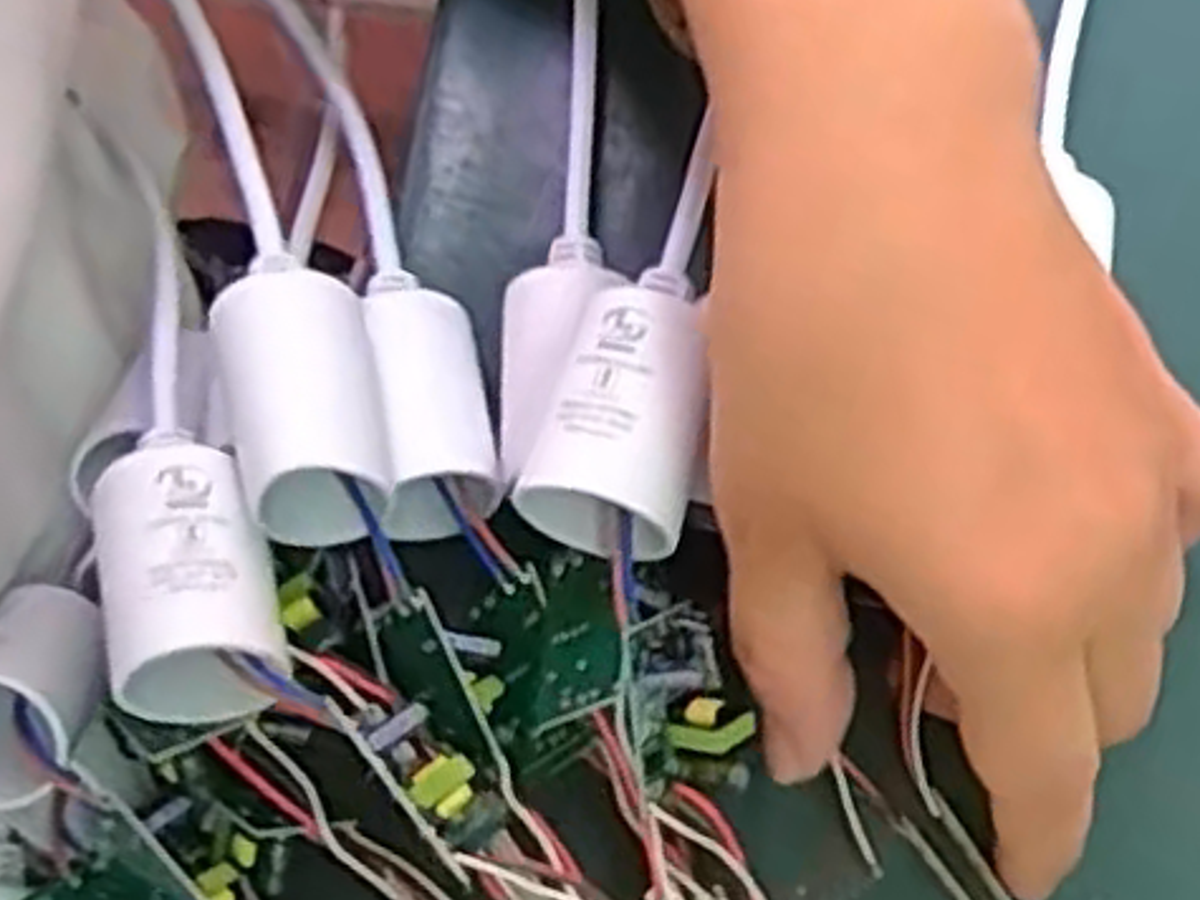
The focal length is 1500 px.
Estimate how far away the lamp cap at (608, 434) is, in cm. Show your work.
Edge pixels: (688, 289), (575, 553)
True span ≈ 5.3 cm
Apparent span = sqrt((688 - 575)^2 + (553 - 289)^2) = 287 px
Distance from the camera = focal length * true span / apparent span = 1500 * 5.3 / 287 = 27.7 cm
